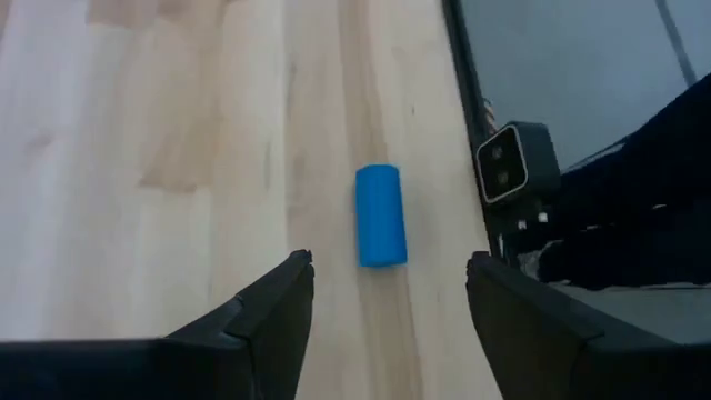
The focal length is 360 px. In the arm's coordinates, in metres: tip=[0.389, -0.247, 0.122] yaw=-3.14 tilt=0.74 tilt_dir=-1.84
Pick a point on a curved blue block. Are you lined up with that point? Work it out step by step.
Curved blue block: pixel (379, 193)
Where the gripper would land if lowered straight down: (328, 303)
Error right in the image: about 0.025 m
Error up in the image: about 0.063 m
Image right, in the arm's axes = (cos(yaw), sin(yaw)) = (cos(-3.14), sin(-3.14)) = (-1.000, -0.002)
Image up, in the arm's axes = (-sin(yaw), cos(yaw)) = (0.002, -1.000)
Move = error right * image right + error up * image up = 0.025 * (-1.000, -0.002) + 0.063 * (0.002, -1.000) = (-0.025, -0.063) m
Target = tip + move = (0.389, -0.247) + (-0.025, -0.063) = (0.364, -0.310) m
Distance to move = sqrt((-0.025)^2 + (-0.063)^2) = 0.068 m
Lined up (within 0.02 m)? 0.068 >= 0.02, so no
